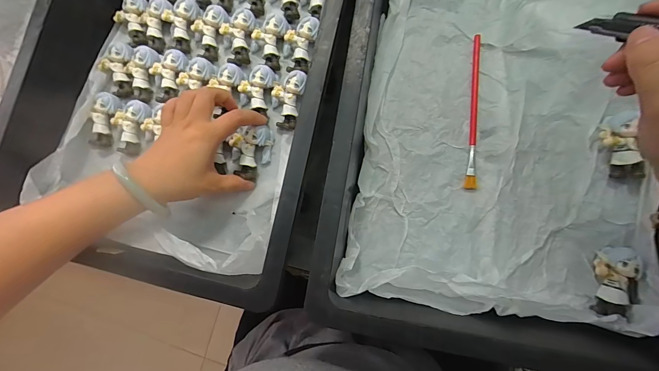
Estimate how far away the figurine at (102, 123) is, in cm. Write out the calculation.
Opposite edges: (109, 93), (96, 146)
True span across the view ≈ 6.4 cm
Span in pixels = √((109 − 96)² + (146 − 93)²) = 55 px
Focal length ≈ 320 px
Distance = focal length × true span ÷ span in pixels = 320 × 6.4 ÷ 55 = 37.2 cm
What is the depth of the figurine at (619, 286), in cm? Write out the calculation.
Opposite edges: (616, 246), (616, 314)
True span across the view ≈ 6.0 cm
Span in pixels = 314 − 246 = 68 px
Distance = focal length × true span ÷ span in pixels = 320 × 6.0 ÷ 68 = 28.2 cm
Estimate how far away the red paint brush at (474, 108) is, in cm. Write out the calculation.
Opposite edges: (474, 36), (470, 190)
True span across the view ≈ 16.0 cm
Span in pixels = √((474 − 470)² + (190 − 36)²) = 154 px
Distance = focal length × true span ÷ span in pixels = 320 × 16.0 ÷ 154 = 33.2 cm
